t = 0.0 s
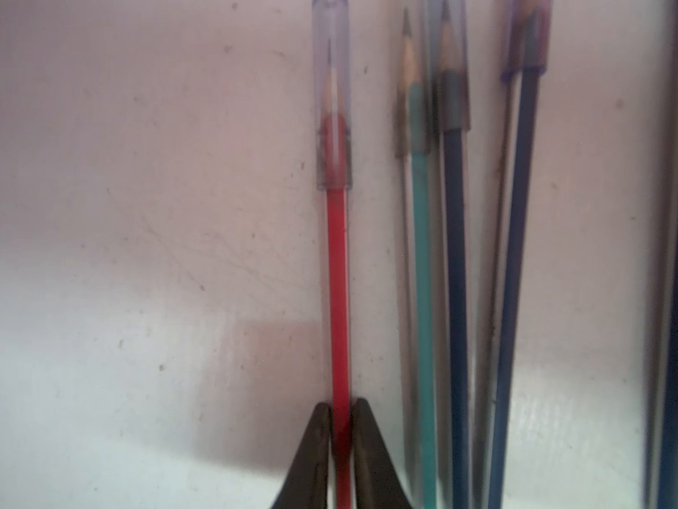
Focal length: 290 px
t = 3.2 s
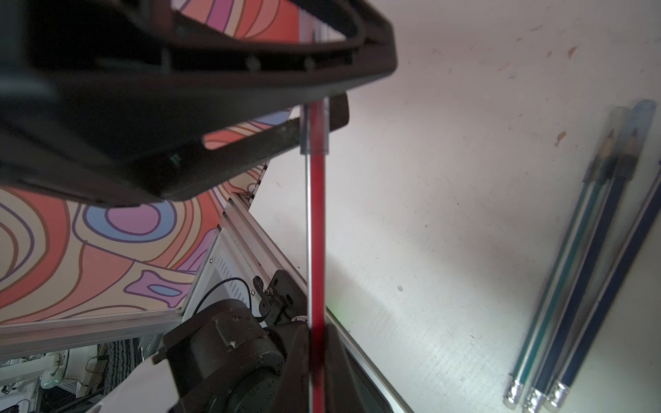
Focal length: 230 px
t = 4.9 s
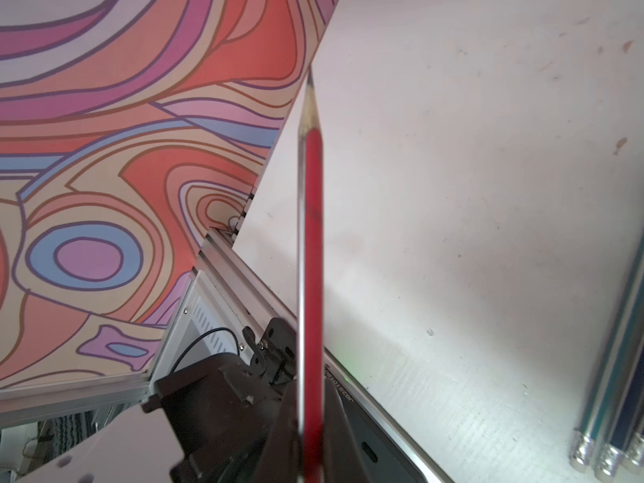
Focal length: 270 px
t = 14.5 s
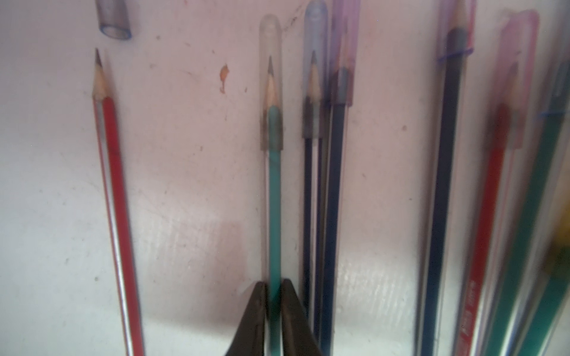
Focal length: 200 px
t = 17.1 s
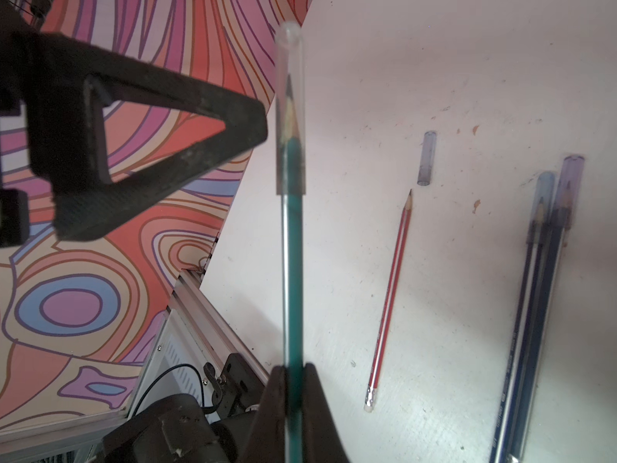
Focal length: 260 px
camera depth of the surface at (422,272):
0.228 m.
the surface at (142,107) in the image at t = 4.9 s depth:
0.329 m.
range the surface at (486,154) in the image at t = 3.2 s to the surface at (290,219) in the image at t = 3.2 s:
0.246 m.
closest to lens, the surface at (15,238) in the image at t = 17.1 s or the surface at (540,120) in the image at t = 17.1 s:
The surface at (15,238) in the image at t = 17.1 s.
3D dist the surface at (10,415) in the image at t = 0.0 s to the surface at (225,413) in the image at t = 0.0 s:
0.086 m.
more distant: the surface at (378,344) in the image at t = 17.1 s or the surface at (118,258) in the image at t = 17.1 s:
The surface at (118,258) in the image at t = 17.1 s.
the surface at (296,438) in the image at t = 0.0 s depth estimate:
0.100 m.
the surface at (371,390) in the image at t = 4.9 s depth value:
0.242 m.
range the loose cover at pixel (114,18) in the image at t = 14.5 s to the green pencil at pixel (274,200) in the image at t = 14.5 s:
0.097 m.
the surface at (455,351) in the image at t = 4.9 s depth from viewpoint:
0.209 m.
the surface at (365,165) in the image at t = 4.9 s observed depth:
0.289 m.
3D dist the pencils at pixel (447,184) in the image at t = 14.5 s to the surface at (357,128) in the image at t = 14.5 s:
0.045 m.
